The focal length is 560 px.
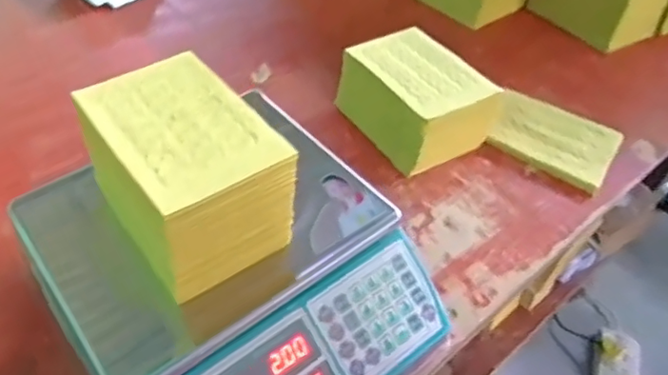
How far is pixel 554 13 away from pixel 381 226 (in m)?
0.676

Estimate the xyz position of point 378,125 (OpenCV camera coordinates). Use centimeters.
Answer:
(5.2, -7.9, 71.9)

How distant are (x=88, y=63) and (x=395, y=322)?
56.2cm

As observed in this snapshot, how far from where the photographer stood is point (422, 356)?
545 mm

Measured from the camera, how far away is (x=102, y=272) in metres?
0.460

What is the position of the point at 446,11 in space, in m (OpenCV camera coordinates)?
(0.189, -0.303, 0.993)

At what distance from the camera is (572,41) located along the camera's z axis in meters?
0.964

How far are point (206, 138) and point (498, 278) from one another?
36.4 cm

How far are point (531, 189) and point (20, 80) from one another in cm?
69.0

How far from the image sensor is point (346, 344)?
497 mm

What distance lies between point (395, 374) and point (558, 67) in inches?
24.83

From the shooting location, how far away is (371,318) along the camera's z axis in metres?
0.516

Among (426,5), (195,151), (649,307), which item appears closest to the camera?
(195,151)

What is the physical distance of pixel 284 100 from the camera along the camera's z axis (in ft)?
2.608

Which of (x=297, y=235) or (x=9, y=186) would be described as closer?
(x=297, y=235)

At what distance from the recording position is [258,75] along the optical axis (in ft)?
2.677

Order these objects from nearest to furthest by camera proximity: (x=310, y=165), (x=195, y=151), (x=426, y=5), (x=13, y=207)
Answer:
1. (x=195, y=151)
2. (x=13, y=207)
3. (x=310, y=165)
4. (x=426, y=5)

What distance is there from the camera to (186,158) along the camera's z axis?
1.343 ft

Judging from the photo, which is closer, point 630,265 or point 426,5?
point 426,5

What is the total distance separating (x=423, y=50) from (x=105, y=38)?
0.476 metres

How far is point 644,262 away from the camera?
1.853m

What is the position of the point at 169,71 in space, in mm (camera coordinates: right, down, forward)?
(-144, -102, 471)

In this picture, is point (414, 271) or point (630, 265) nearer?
point (414, 271)
